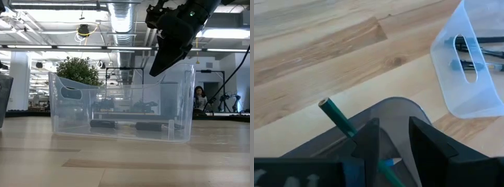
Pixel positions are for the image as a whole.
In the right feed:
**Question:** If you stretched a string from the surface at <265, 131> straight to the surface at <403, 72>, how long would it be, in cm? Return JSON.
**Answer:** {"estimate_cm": 17.8}

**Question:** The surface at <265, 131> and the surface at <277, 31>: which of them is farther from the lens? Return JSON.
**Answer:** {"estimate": "surface at <277, 31>"}

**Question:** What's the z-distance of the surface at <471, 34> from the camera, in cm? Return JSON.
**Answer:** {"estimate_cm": 17.3}

